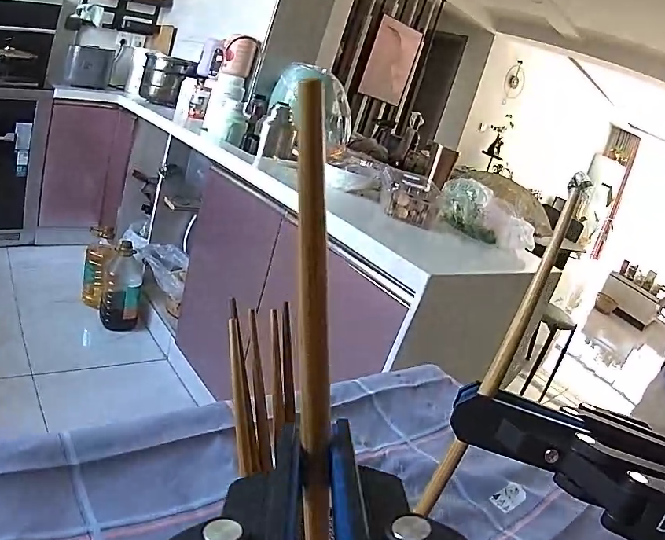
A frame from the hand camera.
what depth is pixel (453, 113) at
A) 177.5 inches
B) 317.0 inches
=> A
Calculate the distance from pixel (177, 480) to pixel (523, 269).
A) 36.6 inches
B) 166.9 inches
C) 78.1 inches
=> A
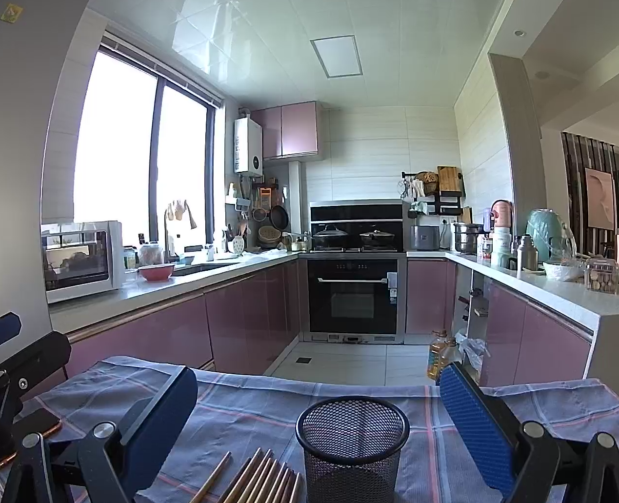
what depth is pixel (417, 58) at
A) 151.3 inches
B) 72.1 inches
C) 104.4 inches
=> B
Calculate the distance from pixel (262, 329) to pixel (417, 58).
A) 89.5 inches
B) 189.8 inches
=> A
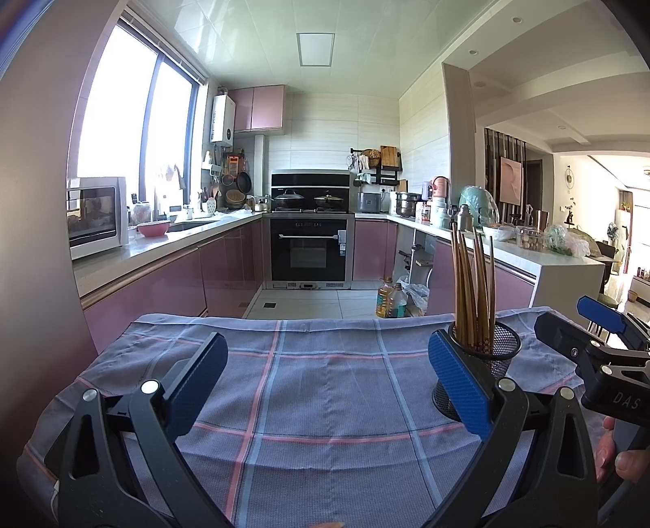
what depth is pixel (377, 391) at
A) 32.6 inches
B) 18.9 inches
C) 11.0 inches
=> C
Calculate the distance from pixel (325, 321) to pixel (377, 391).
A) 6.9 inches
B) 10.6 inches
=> A
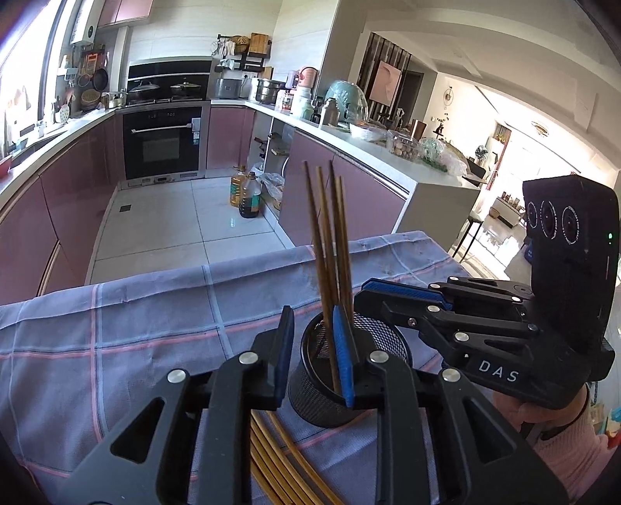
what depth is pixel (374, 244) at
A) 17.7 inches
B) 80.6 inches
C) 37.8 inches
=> A
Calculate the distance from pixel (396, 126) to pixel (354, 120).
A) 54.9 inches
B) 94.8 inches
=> A
